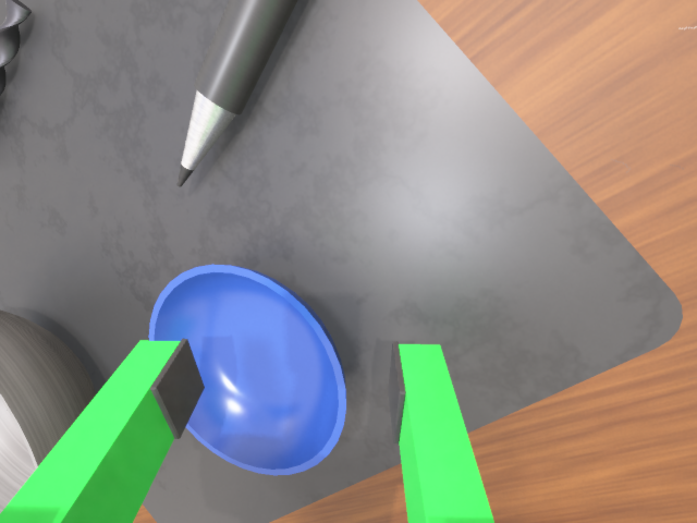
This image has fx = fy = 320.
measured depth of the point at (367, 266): 126 millimetres.
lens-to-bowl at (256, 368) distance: 153 millimetres.
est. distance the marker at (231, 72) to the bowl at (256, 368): 124 millimetres.
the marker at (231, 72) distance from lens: 108 millimetres.
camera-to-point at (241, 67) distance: 108 millimetres.
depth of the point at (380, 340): 132 millimetres.
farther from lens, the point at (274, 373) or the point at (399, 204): The point at (274, 373).
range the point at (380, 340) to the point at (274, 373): 55 millimetres.
